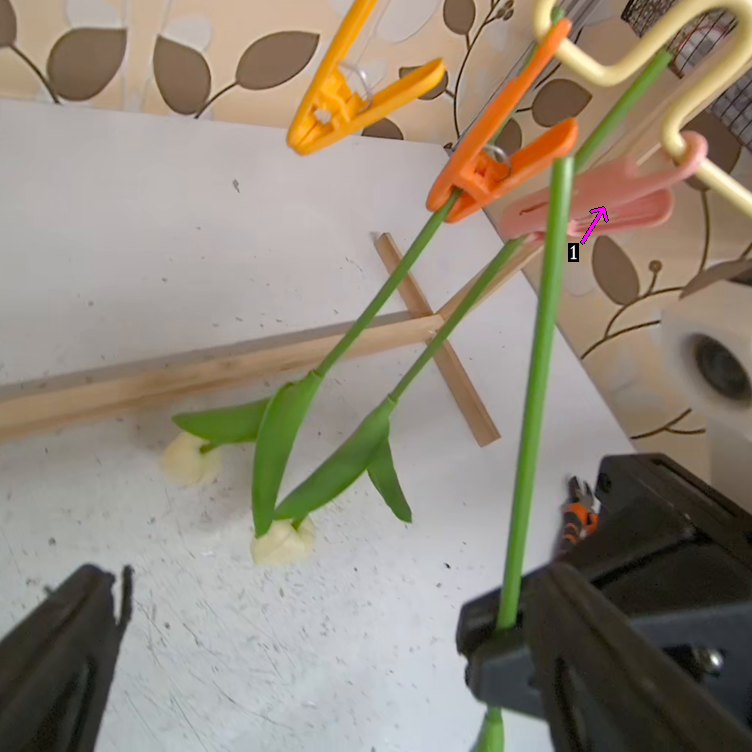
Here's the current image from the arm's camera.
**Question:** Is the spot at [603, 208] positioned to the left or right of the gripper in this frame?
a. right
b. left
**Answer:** a.

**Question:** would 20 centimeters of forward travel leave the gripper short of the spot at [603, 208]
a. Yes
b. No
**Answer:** b.

